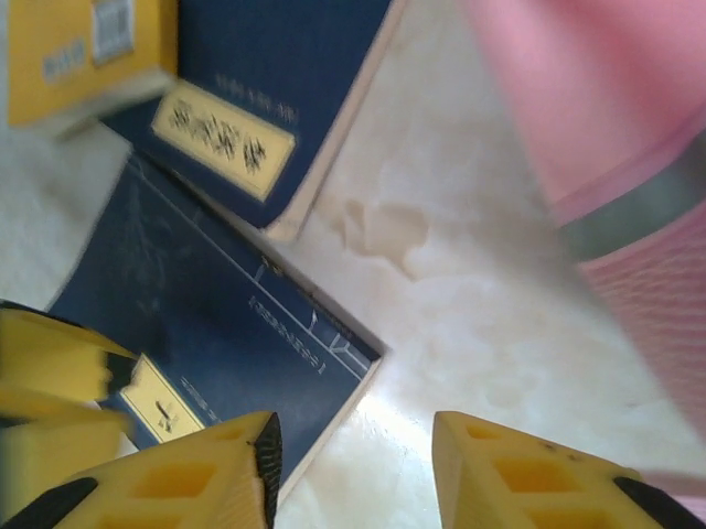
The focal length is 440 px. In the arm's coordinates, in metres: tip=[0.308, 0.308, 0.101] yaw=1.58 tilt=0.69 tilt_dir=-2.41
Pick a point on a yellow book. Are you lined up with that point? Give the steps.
Yellow book: at (77, 50)
Where the gripper would land, going straight down: (459, 369)
Error right in the picture ≈ -0.204 m
Error up in the picture ≈ 0.166 m
Picture right, in the arm's axes = (cos(yaw), sin(yaw)) = (cos(1.58), sin(1.58)) = (-0.009, 1.000)
Picture up, in the arm's axes = (-sin(yaw), cos(yaw)) = (-1.000, -0.009)
Move = error right × picture right + error up × picture up = -0.204 × (-0.009, 1.000) + 0.166 × (-1.000, -0.009) = (-0.164, -0.205) m
New position = tip + move = (0.308, 0.308) + (-0.164, -0.205) = (0.144, 0.103) m
Distance to move = √((-0.164)² + (-0.205)²) = 0.263 m
Lined up (within 0.02 m)? 0.263 ≥ 0.02, so no
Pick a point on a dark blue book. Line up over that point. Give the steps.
Dark blue book: at (210, 320)
Where the gripper would land, going straight down: (459, 369)
Error right in the picture ≈ -0.123 m
Error up in the picture ≈ 0.016 m
Picture right, in the arm's axes = (cos(yaw), sin(yaw)) = (cos(1.58), sin(1.58)) = (-0.009, 1.000)
Picture up, in the arm's axes = (-sin(yaw), cos(yaw)) = (-1.000, -0.009)
Move = error right × picture right + error up × picture up = -0.123 × (-0.009, 1.000) + 0.016 × (-1.000, -0.009) = (-0.015, -0.123) m
New position = tip + move = (0.308, 0.308) + (-0.015, -0.123) = (0.293, 0.185) m
Distance to move = √((-0.015)² + (-0.123)²) = 0.124 m
Already lined up (within 0.02 m)? 0.124 ≥ 0.02, so no
